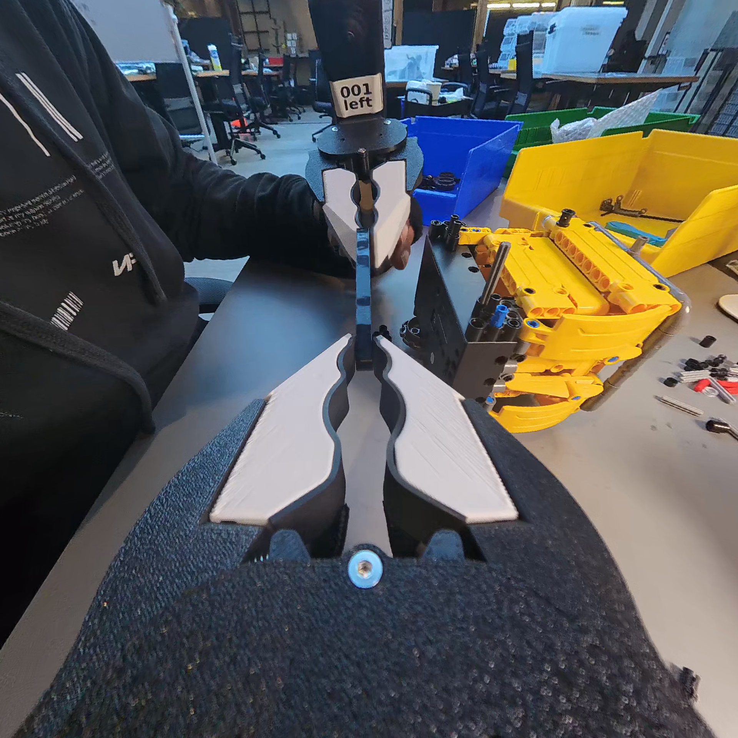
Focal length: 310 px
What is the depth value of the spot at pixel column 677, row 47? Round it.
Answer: 389cm
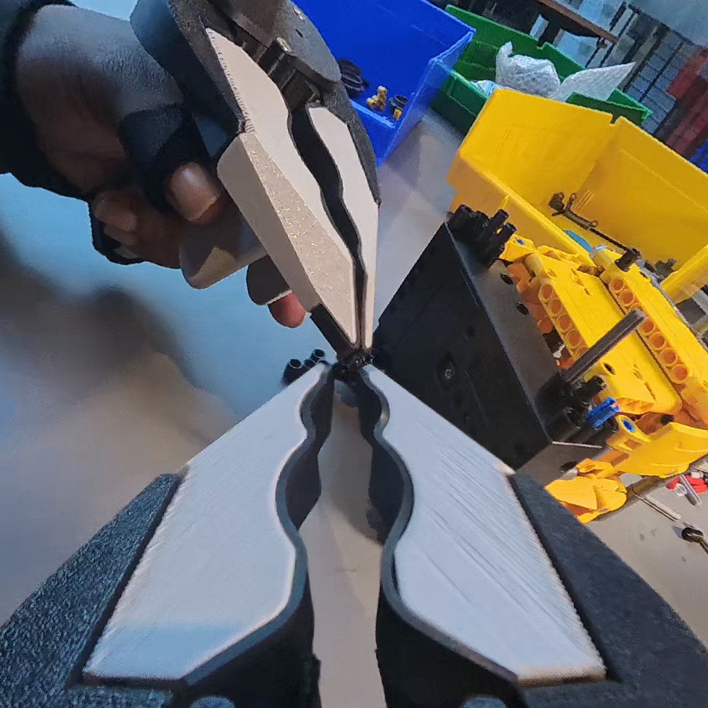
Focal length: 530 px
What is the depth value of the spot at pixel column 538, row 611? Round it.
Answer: 7cm
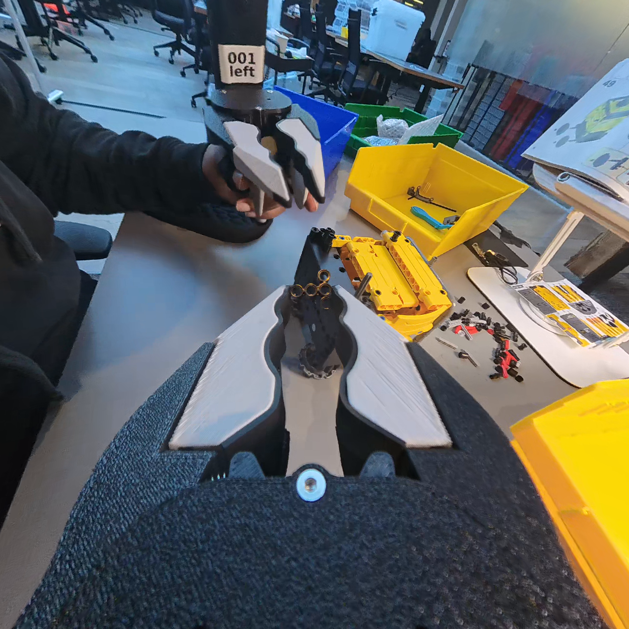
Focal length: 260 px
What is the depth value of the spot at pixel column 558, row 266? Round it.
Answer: 212cm
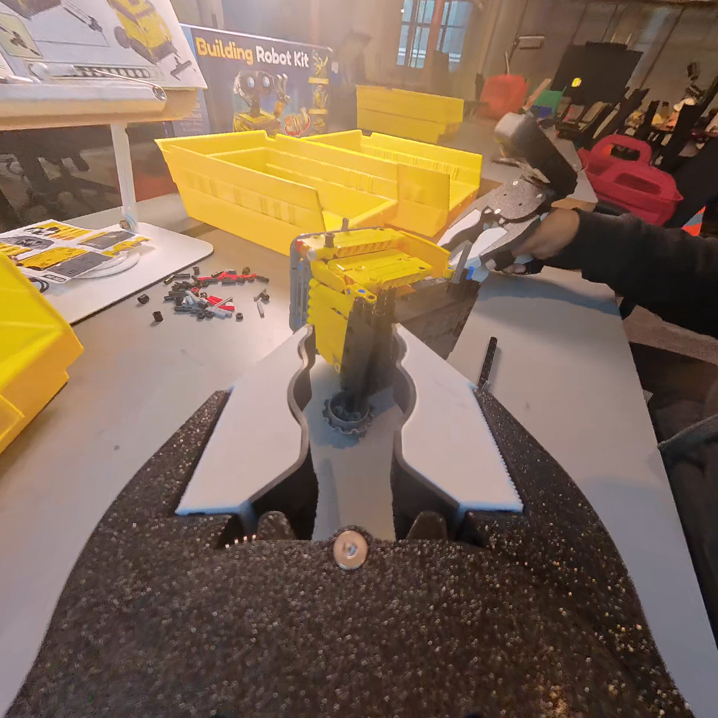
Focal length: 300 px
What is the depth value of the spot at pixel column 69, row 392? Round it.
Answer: 23cm
